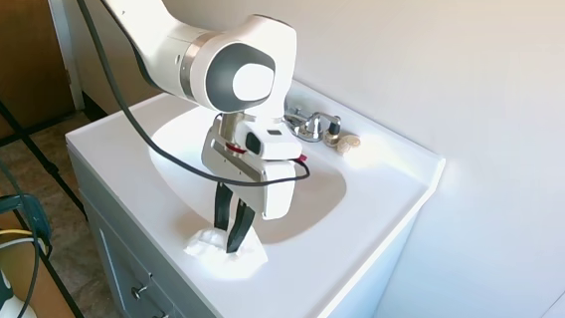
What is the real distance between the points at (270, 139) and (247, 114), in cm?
4.8
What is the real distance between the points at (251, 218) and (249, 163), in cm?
8.8
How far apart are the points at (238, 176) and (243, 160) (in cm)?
2.5
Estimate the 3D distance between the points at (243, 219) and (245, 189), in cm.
5.1
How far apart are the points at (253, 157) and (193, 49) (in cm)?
16.2
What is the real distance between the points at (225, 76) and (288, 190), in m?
0.180
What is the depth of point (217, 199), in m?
0.616
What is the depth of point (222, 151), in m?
0.603
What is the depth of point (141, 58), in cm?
50.6
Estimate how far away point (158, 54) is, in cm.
48.9
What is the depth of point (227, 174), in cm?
58.1
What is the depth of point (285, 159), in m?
0.502
